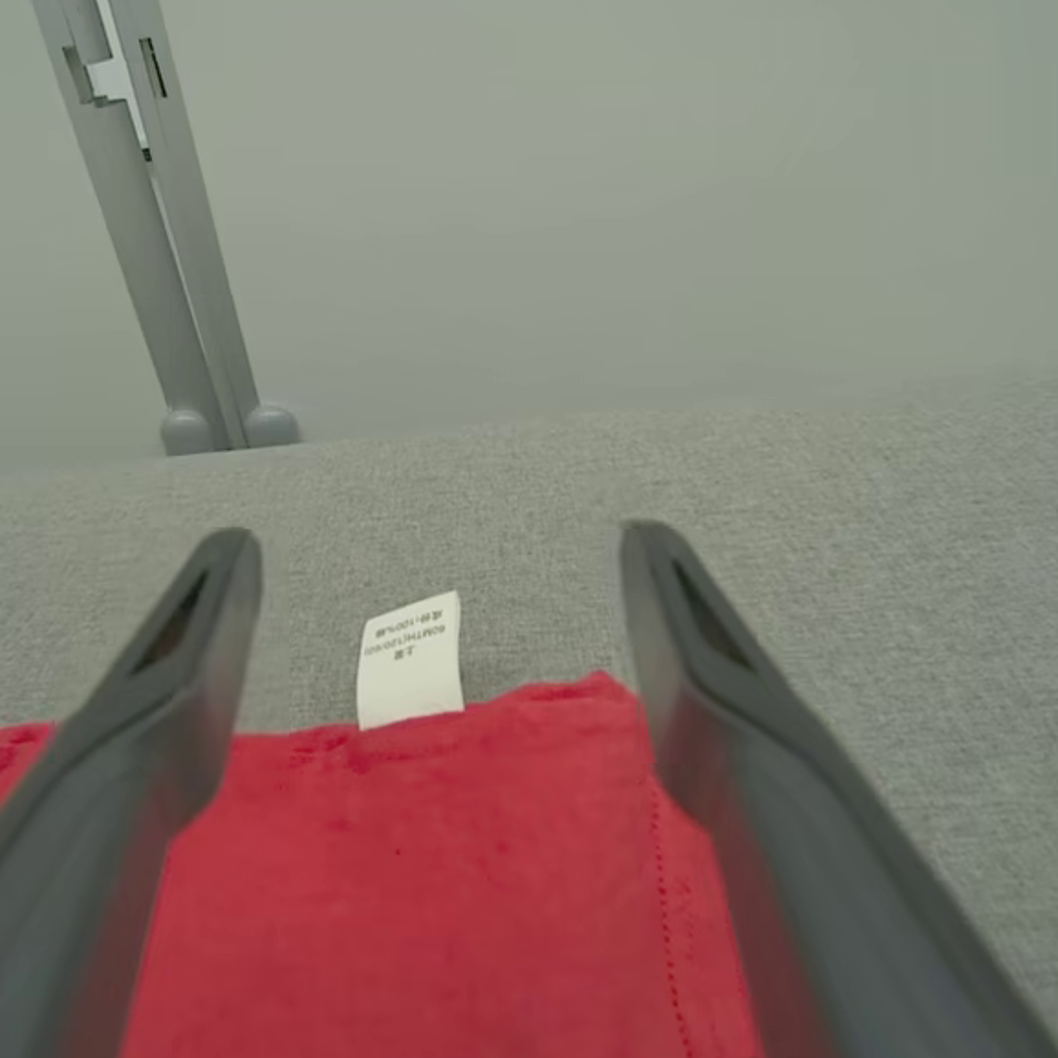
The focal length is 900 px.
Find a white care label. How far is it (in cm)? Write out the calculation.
Location: (410, 680)
Edge pixels: (406, 606), (411, 716)
Size in the image = √((411 − 406)² + (716 − 606)²) = 110 px
True size ≈ 2.8 cm
Distance from the camera = focal length × true size / size in the image = 900 × 2.8 / 110 = 22.9 cm
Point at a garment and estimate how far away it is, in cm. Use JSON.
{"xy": [443, 967], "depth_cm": 17.3}
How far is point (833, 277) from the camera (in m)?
0.640
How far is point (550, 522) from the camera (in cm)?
30.4
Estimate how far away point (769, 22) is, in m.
0.556
